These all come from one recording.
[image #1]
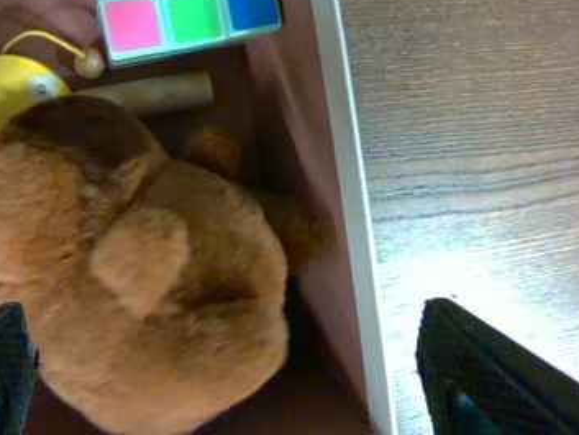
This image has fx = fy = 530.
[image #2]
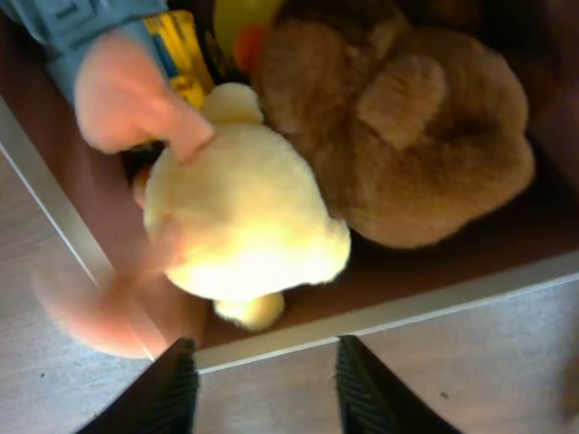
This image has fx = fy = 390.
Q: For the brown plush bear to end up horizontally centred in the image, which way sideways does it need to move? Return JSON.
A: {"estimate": "left"}
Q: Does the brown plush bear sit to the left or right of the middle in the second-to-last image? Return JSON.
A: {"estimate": "left"}
